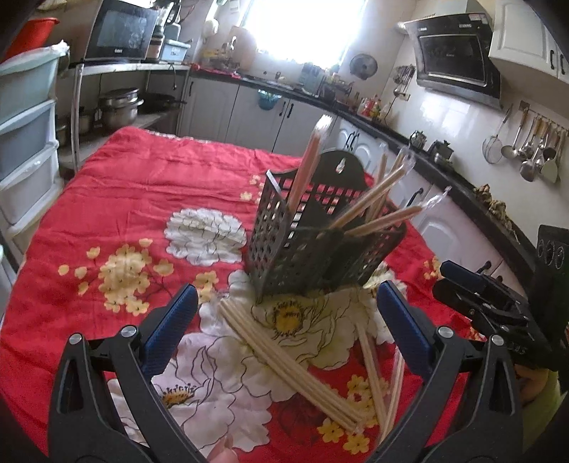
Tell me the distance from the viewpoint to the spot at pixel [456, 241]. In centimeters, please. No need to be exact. approx. 52 centimeters
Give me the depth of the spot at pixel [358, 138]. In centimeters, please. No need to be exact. approx. 126 centimeters
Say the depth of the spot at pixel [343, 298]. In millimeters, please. approx. 268 millimeters
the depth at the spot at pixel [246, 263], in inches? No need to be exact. approx. 11 inches
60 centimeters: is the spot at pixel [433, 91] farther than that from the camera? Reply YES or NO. YES
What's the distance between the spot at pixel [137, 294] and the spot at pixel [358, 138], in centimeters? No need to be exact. approx. 140 centimeters
